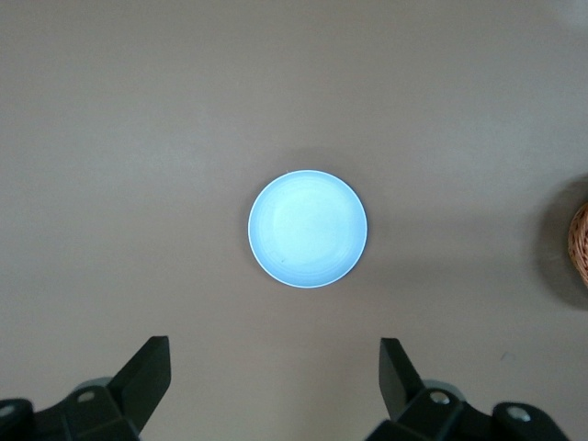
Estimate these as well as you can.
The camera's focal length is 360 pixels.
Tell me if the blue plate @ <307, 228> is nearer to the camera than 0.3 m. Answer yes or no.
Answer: No.
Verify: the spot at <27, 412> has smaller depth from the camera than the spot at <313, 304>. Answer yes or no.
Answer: Yes.
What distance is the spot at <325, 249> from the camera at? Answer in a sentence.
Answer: Looking through the camera, the spot at <325, 249> is about 0.615 m away.
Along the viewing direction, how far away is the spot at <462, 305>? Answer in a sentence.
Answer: The depth at the spot at <462, 305> is 0.634 m.
